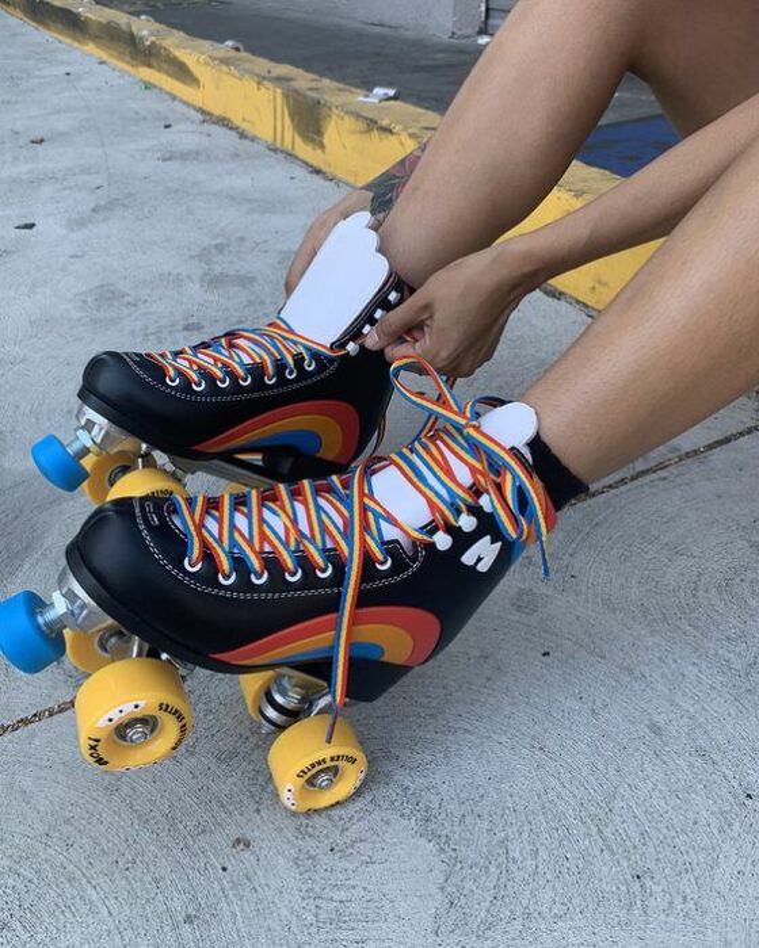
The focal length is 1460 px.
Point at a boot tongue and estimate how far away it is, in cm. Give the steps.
Pixel: (404, 492)
Opposite edges: (217, 535), (537, 427)
Apparent size = √((537 - 217)² + (535 - 427)²) = 338 px
Actual size ≈ 19.0 cm
Depth = focal length · actual size / apparent size = 1460 · 19.0 / 338 = 82.1 cm
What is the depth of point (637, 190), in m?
0.872
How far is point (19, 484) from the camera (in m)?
1.156
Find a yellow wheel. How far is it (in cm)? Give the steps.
Pixel: (132, 714)
Opposite edges: (80, 749), (180, 680)
Apparent size = √((180 - 80)² + (749 - 680)²) = 121 px
Actual size ≈ 6.7 cm
Depth = focal length · actual size / apparent size = 1460 · 6.7 / 121 = 80.8 cm
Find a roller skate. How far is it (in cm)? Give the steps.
Pixel: (241, 390)
Opposite edges: (52, 482), (404, 293)
Apparent size = √((404 - 52)² + (482 - 293)²) = 400 px
Actual size ≈ 27.2 cm
Depth = focal length · actual size / apparent size = 1460 · 27.2 / 400 = 99.3 cm
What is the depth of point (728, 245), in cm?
76.8
